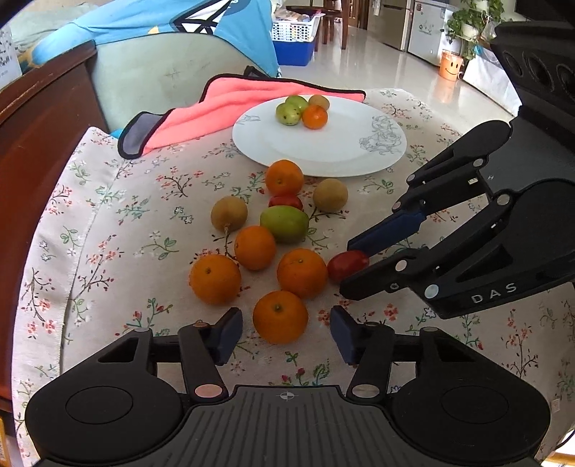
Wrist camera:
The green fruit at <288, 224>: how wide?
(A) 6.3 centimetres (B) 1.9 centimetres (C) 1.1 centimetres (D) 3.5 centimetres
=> D
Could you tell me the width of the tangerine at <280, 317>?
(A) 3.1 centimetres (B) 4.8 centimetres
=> A
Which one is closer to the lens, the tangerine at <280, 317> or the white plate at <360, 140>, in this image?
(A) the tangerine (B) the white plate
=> A
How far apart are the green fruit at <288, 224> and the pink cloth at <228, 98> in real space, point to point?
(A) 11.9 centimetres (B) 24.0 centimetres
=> B
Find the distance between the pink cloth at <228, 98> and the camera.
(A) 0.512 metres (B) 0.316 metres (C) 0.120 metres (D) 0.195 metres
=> B
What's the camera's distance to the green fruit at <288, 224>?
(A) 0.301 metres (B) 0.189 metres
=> B
